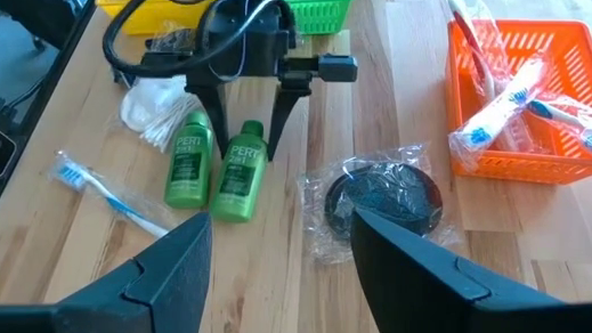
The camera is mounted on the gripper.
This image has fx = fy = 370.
> Which is safer from a crop that removes the top part of the photo, the cap at (x=251, y=128) or the small green bottle at (x=188, y=179)?
The small green bottle.
> If the image were mistakenly rotated a full 360 degrees, which side of centre would the small green bottle at (x=188, y=179) land on, left or right?
Left.
